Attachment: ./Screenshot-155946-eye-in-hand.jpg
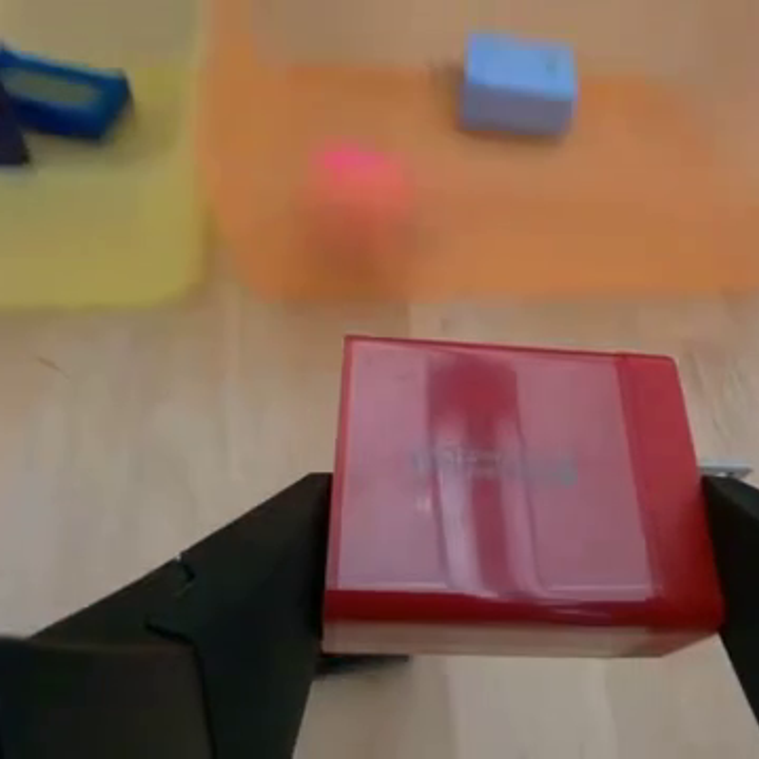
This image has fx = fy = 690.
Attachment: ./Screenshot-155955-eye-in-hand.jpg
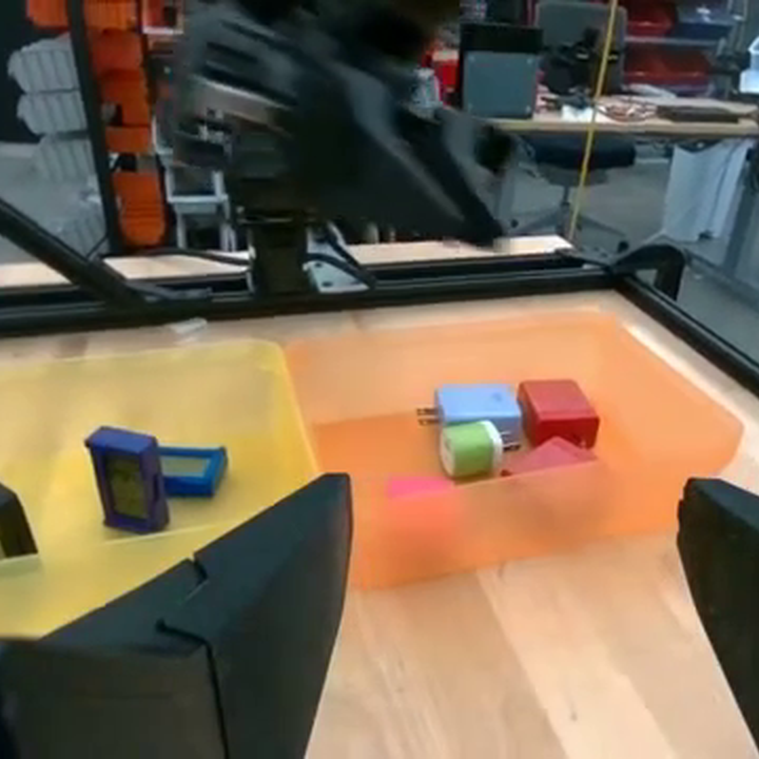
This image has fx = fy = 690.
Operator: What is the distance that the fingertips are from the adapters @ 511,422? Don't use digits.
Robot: Fifteen inches
